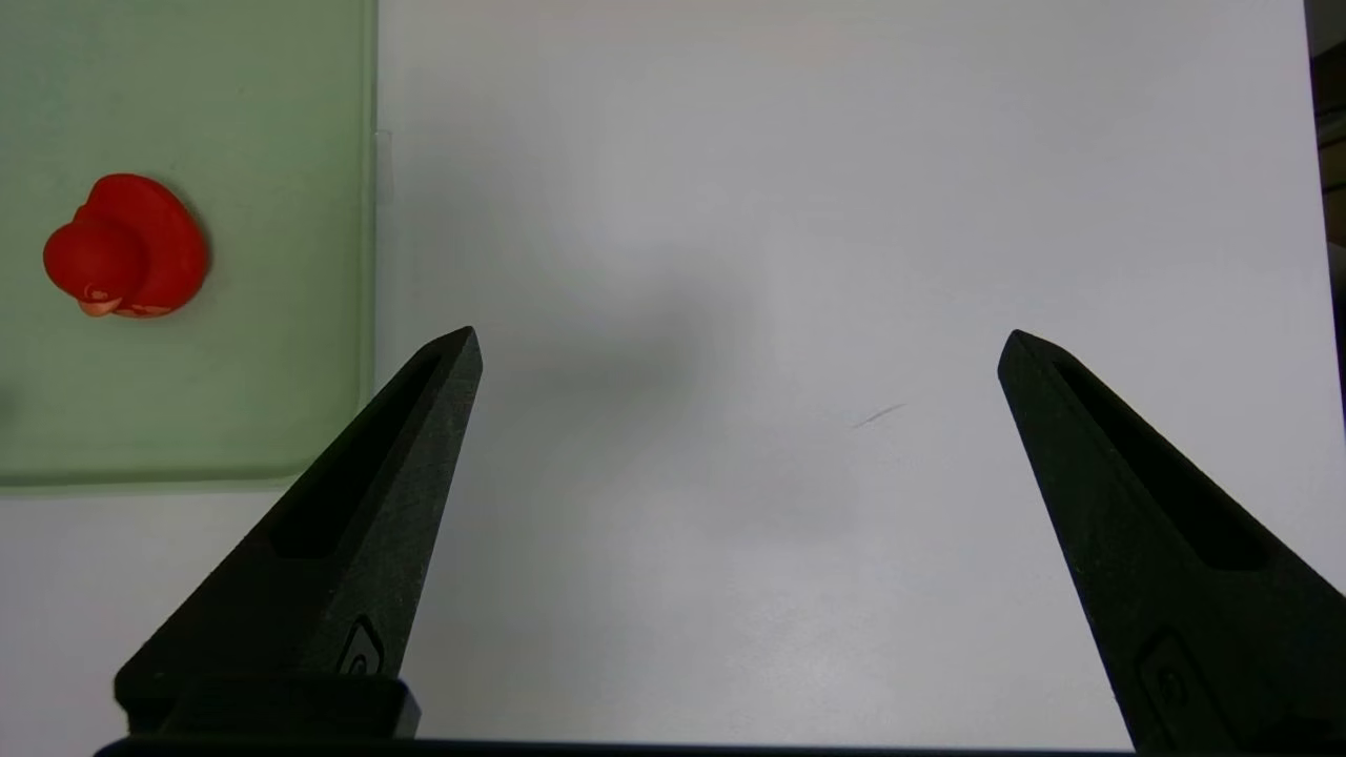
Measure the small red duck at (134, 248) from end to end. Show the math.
Physical size ≈ 4.9 cm
Opposite edges: (80, 306), (180, 201)
Apparent size = √((180 − 80)² + (306 − 201)²) = 145 px
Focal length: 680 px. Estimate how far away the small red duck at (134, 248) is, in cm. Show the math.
Distance from the camera = focal length × physical size ÷ apparent size = 680 × 4.9 ÷ 145 = 23.0 cm
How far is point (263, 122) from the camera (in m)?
0.27
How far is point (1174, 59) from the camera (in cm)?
30.0
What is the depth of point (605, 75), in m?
0.28
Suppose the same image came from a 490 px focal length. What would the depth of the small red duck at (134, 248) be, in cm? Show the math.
Distance from the camera = focal length × physical size ÷ apparent size = 490 × 4.9 ÷ 145 = 16.6 cm
